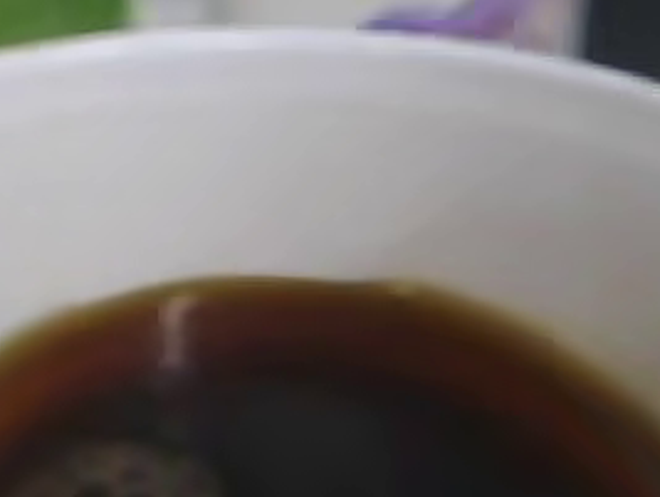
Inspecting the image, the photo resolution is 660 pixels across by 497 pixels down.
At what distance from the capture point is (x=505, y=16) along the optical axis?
175 millimetres

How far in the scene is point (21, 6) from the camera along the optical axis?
23.7 cm

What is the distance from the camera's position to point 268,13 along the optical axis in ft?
0.569

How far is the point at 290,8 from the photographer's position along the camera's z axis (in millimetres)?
172

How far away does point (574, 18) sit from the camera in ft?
0.608

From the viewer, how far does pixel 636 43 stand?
28.0cm

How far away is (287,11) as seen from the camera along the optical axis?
6.78 inches
